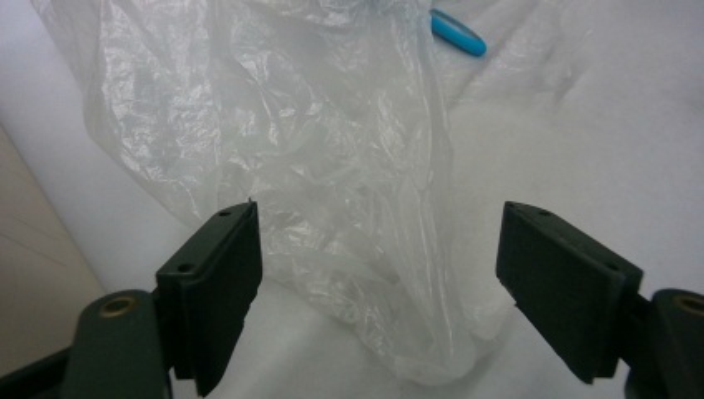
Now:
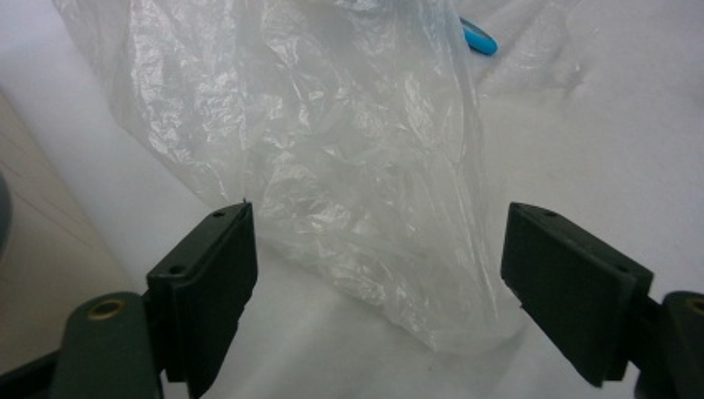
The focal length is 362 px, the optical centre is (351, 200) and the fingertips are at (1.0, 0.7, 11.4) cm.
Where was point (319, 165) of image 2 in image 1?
[288, 185]
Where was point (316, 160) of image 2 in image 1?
[285, 180]
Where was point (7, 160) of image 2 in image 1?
out of view
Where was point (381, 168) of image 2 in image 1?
[351, 189]
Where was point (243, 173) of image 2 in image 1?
[217, 190]
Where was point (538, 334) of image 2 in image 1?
[511, 351]
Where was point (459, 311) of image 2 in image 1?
[424, 337]
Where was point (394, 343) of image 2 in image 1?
[366, 361]
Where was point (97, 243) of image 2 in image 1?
[75, 257]
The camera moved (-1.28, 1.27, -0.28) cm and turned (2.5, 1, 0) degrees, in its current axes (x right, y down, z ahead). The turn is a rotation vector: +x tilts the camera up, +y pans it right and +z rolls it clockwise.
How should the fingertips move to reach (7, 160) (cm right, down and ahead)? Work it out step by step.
Same point in image 1: out of view, so can't triangulate
Depth ≈ 12.4 cm
Right of the camera = (x - centre x) · depth / focal length = (7 - 351) · 12.4 / 362 = -11.8 cm
Down from the camera = (y - centre y) · depth / focal length = (160 - 200) · 12.4 / 362 = -1.4 cm
Offset = (right, down, depth) - fingertips = (-11.8, -1.4, 12.4) - (1.0, 0.7, 11.4) = (-12.8, -2.1, 1.0) cm
Is that point where the fingertips would close? no
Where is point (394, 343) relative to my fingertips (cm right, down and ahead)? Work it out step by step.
Same point in image 1: (366, 361)
Lens distortion: small
With the camera's turn undone = (366, 361) rotated by (-2.5, -1, 0) degrees = (360, 380)
Parallax in y = 380 - 343 = 37 px
Pixels from centre = 380 - 200 = 180 px
Depth = (focal length · move down - pixels from centre · move ahead) / parallax = (362 · 1.27 - 180 · (-0.28)) / 37 = (459.74 - (-50.4)) / 37 = 510.14 / 37 = 13.8 cm
Right of the camera = (x - centre x) · depth / focal length = (394 - 351) · 13.8 / 362 = 1.6 cm
Down from the camera = (y - centre y) · depth / focal length = (343 - 200) · 13.8 / 362 = 5.5 cm
Offset = (right, down, depth) - fingertips = (1.6, 5.5, 13.8) - (1.0, 0.7, 11.4) = (0.6, 4.8, 2.4) cm
Is that point where the fingertips would close? no
